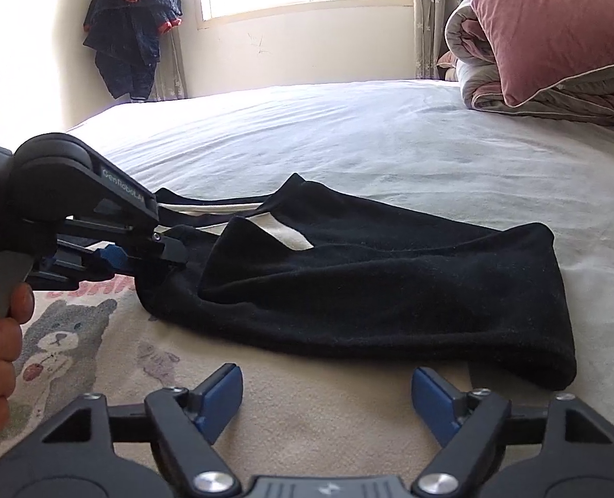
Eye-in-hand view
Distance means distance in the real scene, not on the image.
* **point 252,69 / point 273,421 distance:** 253.3 cm.
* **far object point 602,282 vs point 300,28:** Point 300,28.
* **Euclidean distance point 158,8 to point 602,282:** 255.7 cm.
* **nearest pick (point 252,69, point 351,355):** Point 351,355.
